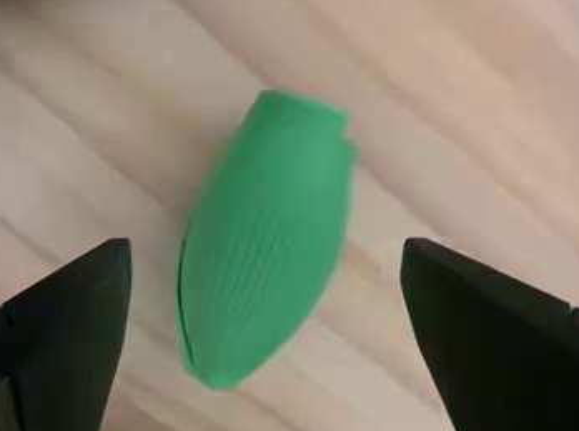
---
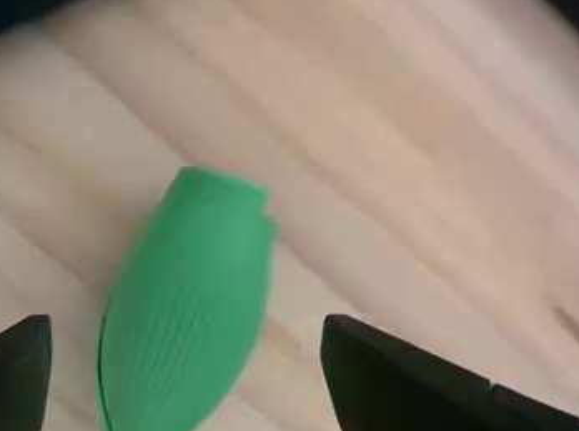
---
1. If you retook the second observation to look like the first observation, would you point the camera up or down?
Down
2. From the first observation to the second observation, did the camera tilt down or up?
Up
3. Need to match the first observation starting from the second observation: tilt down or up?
Down
